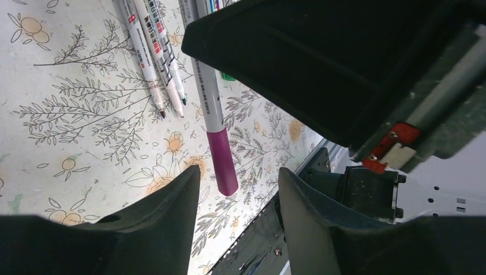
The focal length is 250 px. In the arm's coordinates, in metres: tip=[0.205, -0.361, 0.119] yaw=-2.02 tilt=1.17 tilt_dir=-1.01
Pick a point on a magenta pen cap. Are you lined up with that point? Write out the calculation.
Magenta pen cap: pixel (225, 172)
Spot straight below the gripper: (145, 162)
Offset right in the picture ≈ -0.013 m (measured in the arm's xy plane; from this camera angle, the point appears right of the landing spot)
Offset up in the picture ≈ 0.000 m
Picture right, in the arm's axes = (cos(yaw), sin(yaw)) = (cos(-2.02), sin(-2.02)) = (-0.434, -0.901)
Picture up, in the arm's axes = (-sin(yaw), cos(yaw)) = (0.901, -0.434)
Move = offset right × picture right + offset up × picture up = -0.013 × (-0.434, -0.901) + 0.000 × (0.901, -0.434) = (0.006, 0.012) m
Target = tip + move = (0.205, -0.361) + (0.006, 0.012) = (0.211, -0.349) m
Length of the move = √(0.006² + 0.012²) = 0.013 m
Lined up (within 0.02 m)? 0.013 < 0.02, so yes
